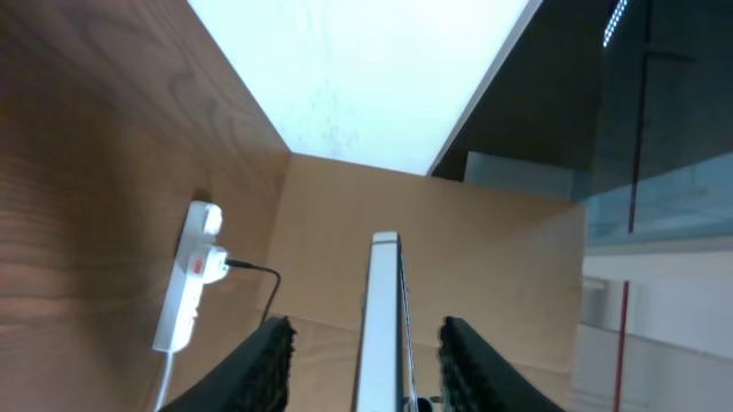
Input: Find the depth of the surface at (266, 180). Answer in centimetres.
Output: about 82 cm
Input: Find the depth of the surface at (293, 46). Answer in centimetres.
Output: about 47 cm
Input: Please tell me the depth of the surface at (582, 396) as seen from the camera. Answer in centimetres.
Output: about 265 cm
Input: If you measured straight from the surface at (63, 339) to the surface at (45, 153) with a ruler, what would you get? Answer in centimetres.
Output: about 17 cm
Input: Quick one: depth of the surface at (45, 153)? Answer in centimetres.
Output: about 28 cm
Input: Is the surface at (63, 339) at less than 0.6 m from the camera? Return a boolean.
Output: true
